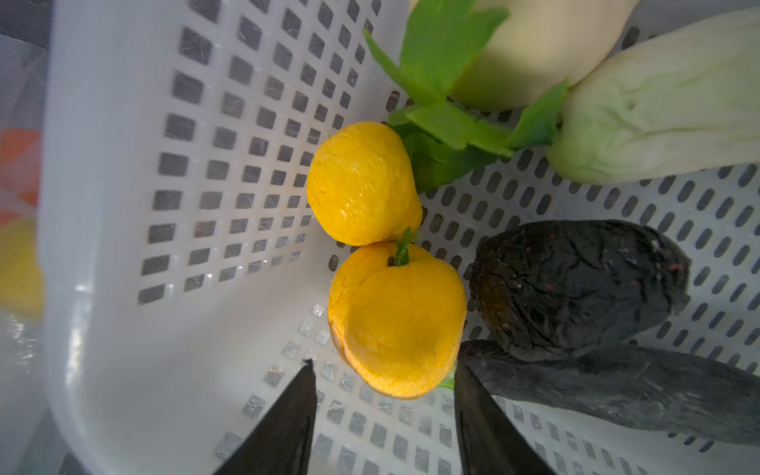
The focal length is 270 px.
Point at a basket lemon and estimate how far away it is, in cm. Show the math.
Location: (365, 203)
Endpoints: (308, 198), (412, 171)
Span in the image = √((412 − 308)² + (198 − 171)²) = 107 px
Actual span ≈ 4.5 cm
Depth = focal length × actual span ÷ span in the image = 270 × 4.5 ÷ 107 = 11.4 cm
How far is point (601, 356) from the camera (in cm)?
13.0
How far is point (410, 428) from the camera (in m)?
0.128
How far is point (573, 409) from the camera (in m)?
0.129
